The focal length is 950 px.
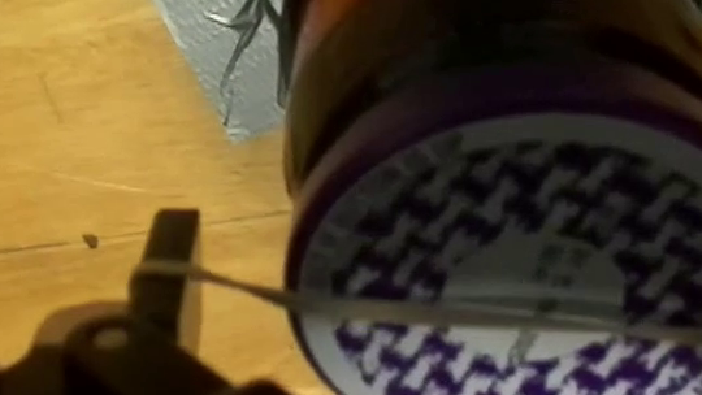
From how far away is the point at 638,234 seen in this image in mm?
126

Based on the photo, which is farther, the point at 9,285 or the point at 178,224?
the point at 9,285

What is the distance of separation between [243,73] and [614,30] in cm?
15.3

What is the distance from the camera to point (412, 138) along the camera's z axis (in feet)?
0.39

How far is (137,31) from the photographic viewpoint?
0.859 ft

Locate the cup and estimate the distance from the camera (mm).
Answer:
(506,9), 133 mm

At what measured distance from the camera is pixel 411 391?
0.14 metres

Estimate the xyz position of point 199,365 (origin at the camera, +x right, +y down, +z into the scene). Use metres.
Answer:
(-0.018, 0.019, 0.112)

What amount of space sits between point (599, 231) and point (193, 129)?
0.583ft

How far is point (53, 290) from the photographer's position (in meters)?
0.33

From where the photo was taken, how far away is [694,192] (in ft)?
0.40

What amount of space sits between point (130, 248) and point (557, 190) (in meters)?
0.22

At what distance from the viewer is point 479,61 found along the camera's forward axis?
125mm

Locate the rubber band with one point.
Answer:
(423, 312)

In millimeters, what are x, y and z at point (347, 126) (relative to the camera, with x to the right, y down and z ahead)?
(-1, -10, 129)

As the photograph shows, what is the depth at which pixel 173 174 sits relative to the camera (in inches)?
11.59

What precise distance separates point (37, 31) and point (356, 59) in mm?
155

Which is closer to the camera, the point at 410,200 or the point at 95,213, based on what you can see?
the point at 410,200

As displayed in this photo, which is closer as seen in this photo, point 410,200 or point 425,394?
point 410,200
